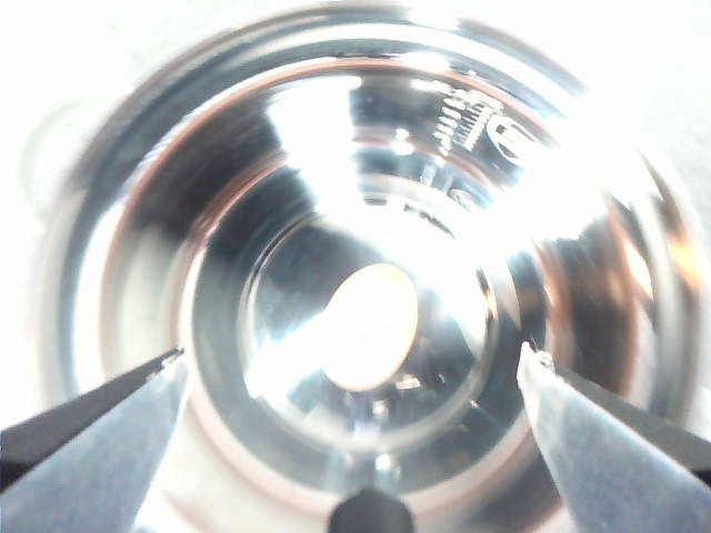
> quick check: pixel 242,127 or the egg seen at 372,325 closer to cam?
Pixel 242,127.
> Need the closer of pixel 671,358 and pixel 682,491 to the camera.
Pixel 682,491.
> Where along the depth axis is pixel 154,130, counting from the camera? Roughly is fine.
19 cm.
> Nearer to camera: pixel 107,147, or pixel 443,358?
Pixel 107,147.
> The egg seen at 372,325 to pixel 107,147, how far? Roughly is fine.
16 cm.
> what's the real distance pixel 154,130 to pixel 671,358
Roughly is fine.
21 cm.
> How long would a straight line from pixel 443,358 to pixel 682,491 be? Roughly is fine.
22 cm.
